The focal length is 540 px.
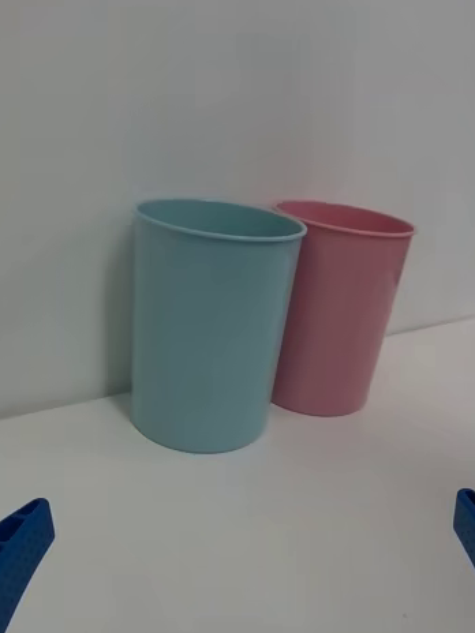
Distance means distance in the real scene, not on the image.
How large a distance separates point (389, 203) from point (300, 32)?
276 millimetres

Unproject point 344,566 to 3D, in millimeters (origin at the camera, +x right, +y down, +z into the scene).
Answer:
(84, 197, 405)

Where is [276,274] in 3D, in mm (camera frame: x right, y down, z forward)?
(35, -37, 488)

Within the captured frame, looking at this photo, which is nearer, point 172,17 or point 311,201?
point 172,17

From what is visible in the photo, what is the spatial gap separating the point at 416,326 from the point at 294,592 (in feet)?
2.153

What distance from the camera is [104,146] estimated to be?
52.6 cm

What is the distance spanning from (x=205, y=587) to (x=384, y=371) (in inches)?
18.58

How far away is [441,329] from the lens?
96.8 centimetres

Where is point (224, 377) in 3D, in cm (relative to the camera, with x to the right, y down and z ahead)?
(-1.2, 5.8, 50.7)

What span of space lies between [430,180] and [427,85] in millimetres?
137

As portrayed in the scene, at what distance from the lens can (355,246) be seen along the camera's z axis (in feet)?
1.806

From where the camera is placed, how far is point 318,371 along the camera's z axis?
60.7 centimetres

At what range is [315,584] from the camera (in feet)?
1.261

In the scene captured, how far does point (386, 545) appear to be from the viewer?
0.432 metres

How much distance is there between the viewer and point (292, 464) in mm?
532

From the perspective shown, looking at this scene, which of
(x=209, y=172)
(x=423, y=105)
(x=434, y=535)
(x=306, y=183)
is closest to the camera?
(x=434, y=535)

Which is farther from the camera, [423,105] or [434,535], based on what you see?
[423,105]

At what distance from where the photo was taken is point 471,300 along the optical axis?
1.017m

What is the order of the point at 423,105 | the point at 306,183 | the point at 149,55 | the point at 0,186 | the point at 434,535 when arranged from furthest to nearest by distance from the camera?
the point at 423,105
the point at 306,183
the point at 149,55
the point at 0,186
the point at 434,535

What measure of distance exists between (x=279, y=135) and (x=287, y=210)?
86 mm

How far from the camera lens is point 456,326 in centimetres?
99.6

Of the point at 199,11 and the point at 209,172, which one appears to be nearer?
the point at 199,11

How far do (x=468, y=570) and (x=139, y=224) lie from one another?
404 millimetres
